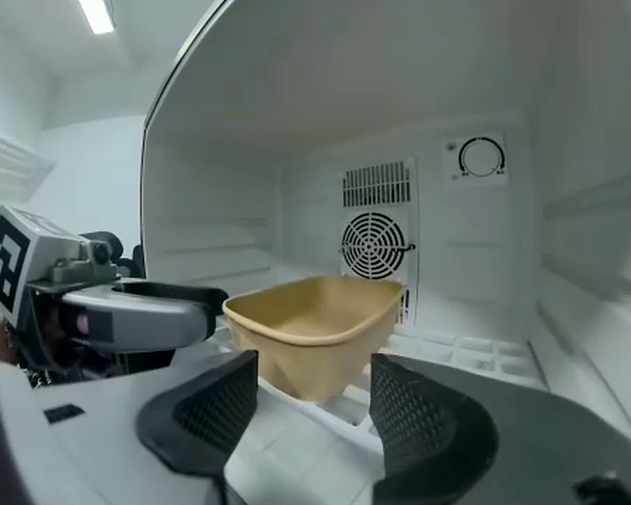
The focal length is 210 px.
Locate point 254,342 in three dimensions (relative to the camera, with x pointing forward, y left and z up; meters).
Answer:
(0.116, 0.036, -0.053)

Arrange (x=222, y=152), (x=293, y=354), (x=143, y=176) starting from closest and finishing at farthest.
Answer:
(x=293, y=354) → (x=143, y=176) → (x=222, y=152)

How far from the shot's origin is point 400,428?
0.065 meters

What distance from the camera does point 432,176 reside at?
205 millimetres

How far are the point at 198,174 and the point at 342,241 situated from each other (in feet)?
0.692

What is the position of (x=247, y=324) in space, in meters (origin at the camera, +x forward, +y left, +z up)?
(0.116, 0.039, -0.042)

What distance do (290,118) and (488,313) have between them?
11.12 inches

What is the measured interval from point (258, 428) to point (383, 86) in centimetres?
43.0

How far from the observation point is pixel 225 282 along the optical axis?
0.291 m

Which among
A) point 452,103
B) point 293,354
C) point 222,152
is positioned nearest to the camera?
point 293,354

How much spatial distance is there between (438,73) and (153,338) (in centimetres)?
25.3

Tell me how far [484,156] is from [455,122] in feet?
0.151

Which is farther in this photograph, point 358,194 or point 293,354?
point 358,194

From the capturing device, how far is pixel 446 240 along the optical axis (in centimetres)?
20.2

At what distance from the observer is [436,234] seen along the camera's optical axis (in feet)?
0.684

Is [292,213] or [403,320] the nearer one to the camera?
[403,320]

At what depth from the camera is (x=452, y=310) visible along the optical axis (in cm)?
20.2

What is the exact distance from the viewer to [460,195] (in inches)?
7.43

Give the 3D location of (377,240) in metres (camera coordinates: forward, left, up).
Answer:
(0.242, -0.073, 0.014)

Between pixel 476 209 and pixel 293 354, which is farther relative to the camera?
pixel 476 209

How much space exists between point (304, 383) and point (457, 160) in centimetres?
24.2

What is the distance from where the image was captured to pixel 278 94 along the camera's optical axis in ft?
0.506

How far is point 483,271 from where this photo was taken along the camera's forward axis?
0.180 metres
